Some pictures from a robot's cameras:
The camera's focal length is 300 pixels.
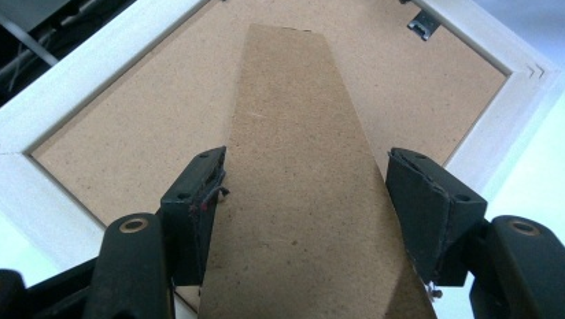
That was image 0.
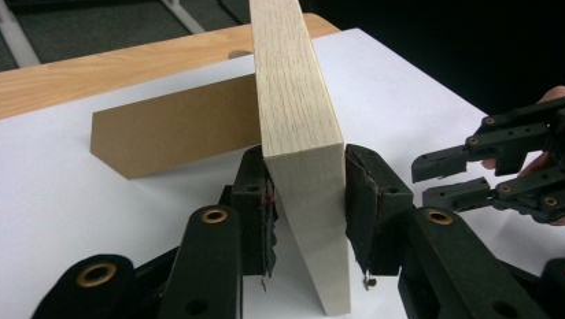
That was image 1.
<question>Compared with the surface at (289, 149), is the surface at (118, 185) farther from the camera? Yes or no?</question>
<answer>Yes.</answer>
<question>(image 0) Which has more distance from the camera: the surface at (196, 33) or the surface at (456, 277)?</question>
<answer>The surface at (196, 33).</answer>
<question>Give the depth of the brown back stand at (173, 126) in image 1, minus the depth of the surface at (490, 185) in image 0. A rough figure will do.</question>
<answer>0.08 m.</answer>
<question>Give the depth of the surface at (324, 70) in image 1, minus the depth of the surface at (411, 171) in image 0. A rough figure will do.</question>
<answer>0.37 m.</answer>
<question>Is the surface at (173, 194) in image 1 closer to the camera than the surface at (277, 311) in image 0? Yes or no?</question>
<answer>No.</answer>
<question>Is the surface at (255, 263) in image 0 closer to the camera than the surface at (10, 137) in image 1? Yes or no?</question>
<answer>Yes.</answer>
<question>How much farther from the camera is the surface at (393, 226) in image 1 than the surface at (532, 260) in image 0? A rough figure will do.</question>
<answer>0.02 m.</answer>
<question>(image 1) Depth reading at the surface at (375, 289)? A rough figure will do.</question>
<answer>0.25 m.</answer>
